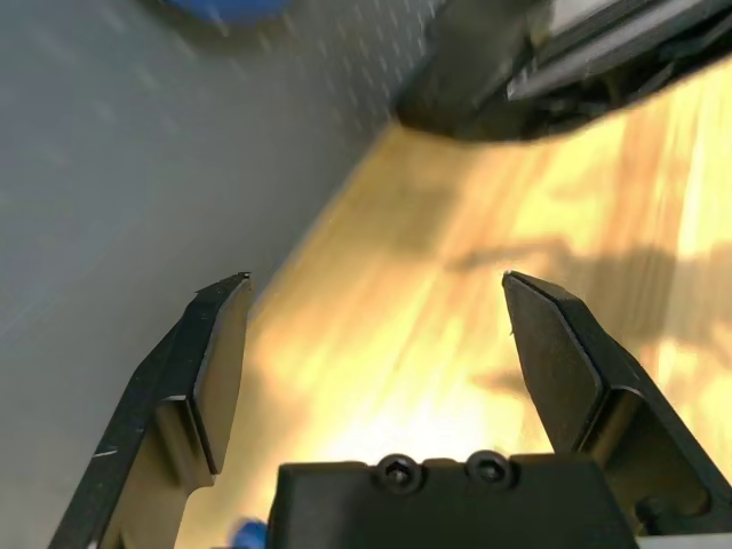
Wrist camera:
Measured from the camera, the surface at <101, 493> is 6.3 centimetres away.
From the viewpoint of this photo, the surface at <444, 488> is 6.0 centimetres away.
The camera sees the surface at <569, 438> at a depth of 9.3 centimetres.
